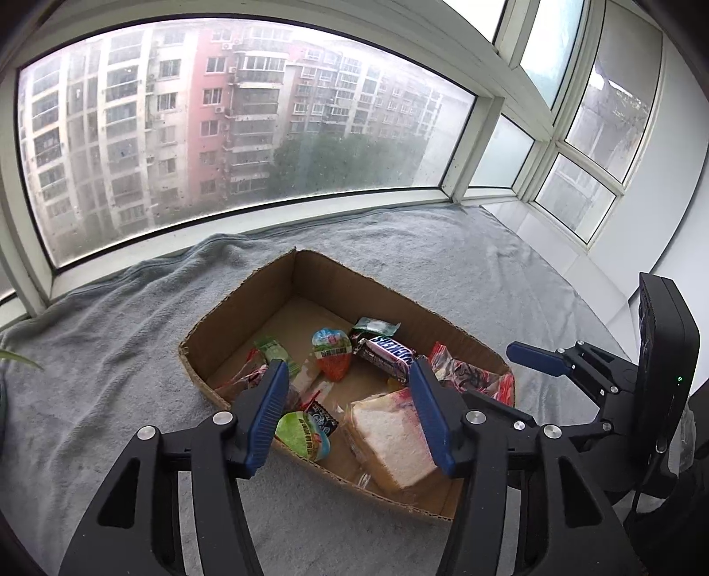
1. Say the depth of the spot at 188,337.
~17.1 cm
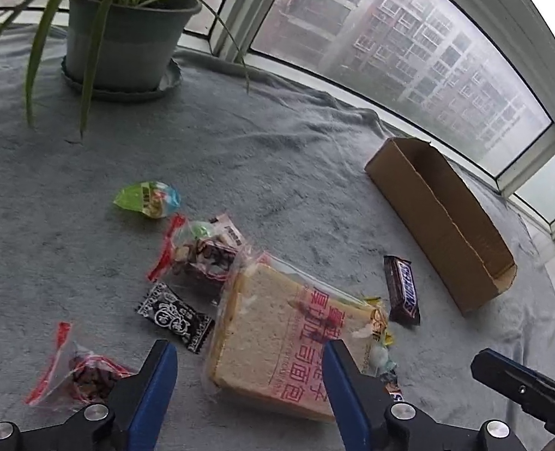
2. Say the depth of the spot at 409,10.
~47.3 cm
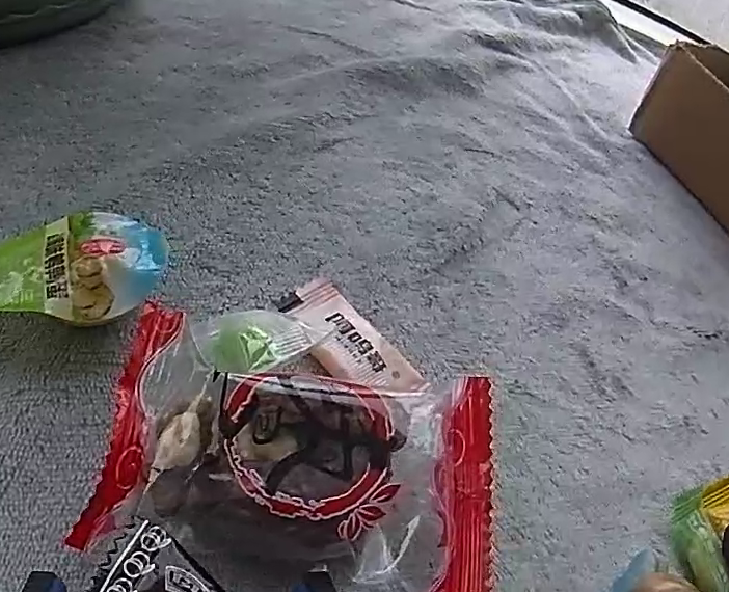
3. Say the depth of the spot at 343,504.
~11.1 cm
